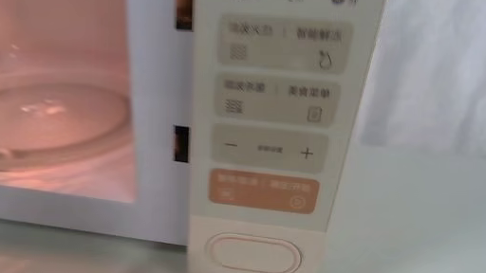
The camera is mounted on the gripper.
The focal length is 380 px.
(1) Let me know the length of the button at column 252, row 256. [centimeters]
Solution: 5.5
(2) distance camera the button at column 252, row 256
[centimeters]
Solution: 22.8
